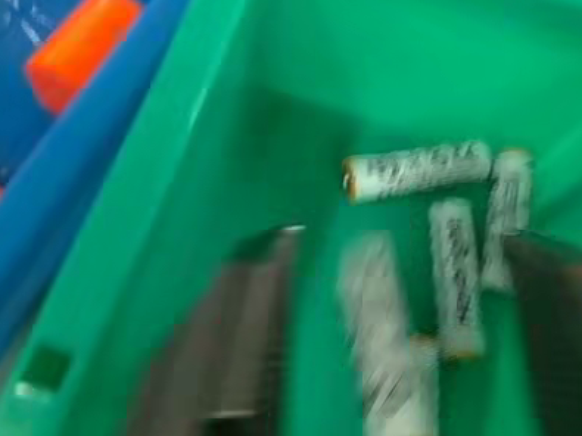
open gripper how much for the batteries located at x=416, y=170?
1.4 cm.

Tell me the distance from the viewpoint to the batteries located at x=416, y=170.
18.8 cm.

